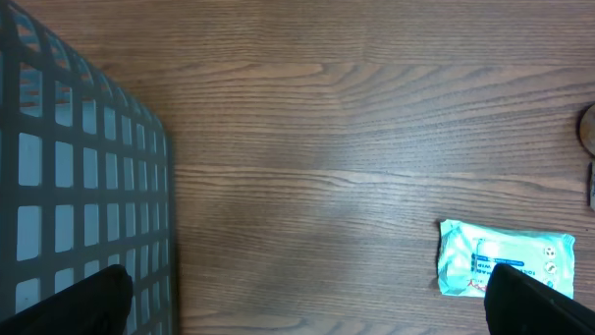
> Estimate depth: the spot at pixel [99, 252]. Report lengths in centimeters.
20.7 cm
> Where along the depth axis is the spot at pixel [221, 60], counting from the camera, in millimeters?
378 mm
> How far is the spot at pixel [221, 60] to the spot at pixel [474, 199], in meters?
0.325 m
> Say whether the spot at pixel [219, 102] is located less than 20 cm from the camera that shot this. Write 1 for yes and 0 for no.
0
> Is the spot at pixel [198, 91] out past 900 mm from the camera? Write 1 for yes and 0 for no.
0
